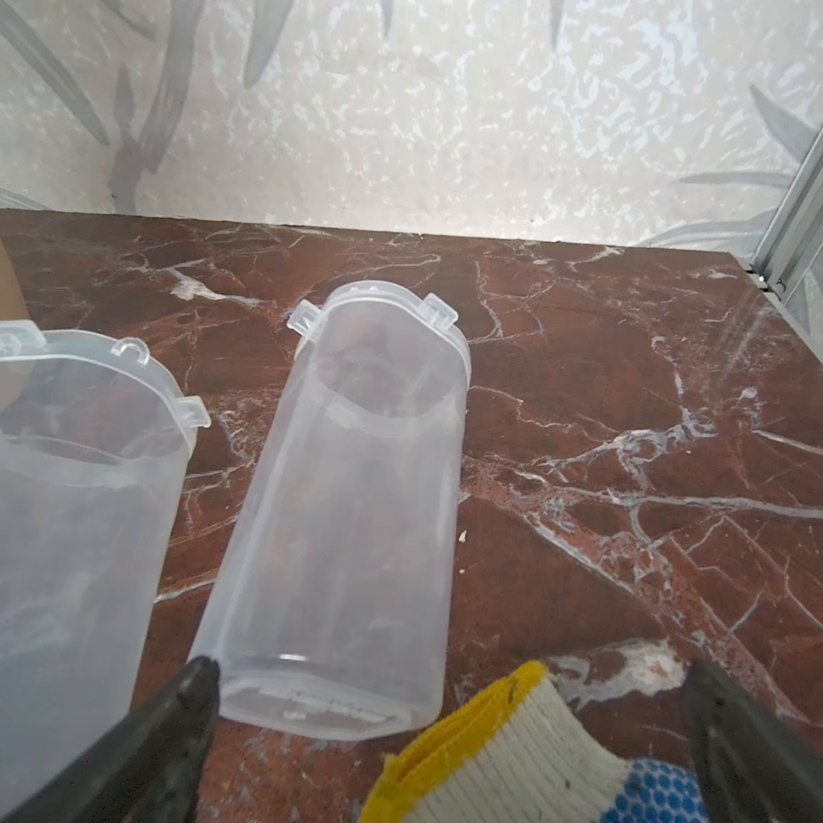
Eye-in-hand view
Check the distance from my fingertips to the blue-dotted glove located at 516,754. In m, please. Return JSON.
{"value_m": 0.072}

